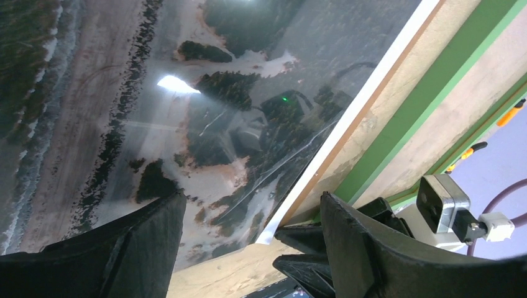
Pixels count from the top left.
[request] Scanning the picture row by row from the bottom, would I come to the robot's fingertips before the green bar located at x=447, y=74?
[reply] yes
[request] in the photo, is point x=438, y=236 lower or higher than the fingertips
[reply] lower
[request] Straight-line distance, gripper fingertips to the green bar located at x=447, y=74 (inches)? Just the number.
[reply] 6.8
